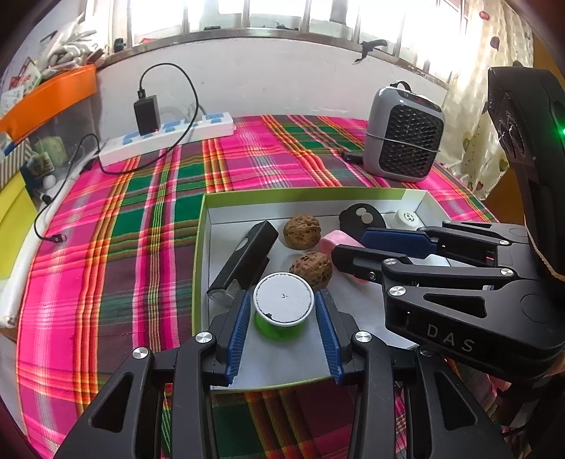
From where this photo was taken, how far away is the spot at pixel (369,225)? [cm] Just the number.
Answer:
17.9
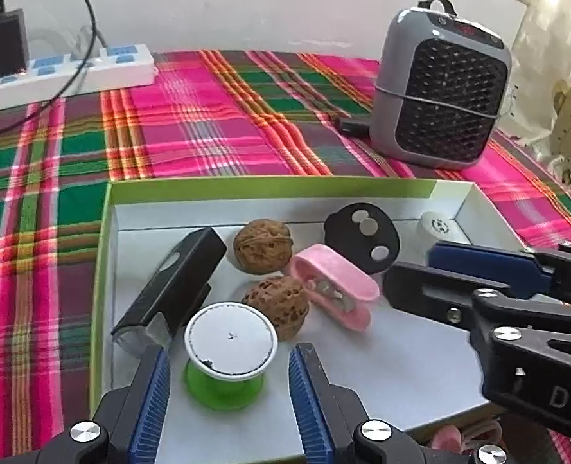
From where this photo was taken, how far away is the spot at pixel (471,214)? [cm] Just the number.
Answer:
26.3
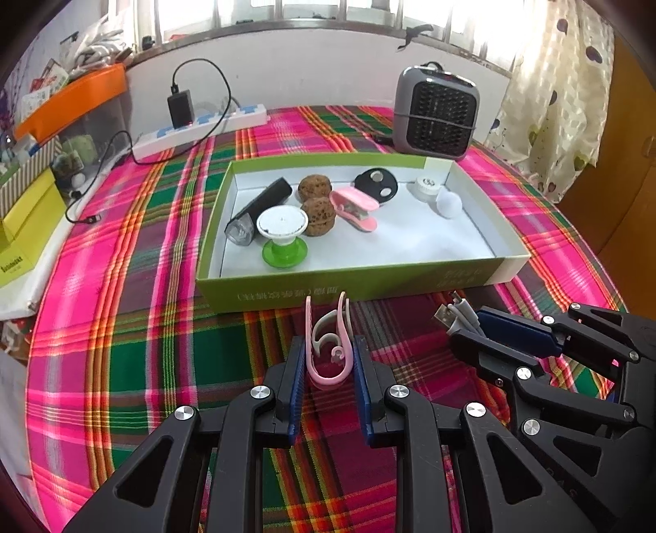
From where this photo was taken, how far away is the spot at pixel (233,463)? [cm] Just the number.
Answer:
4.8
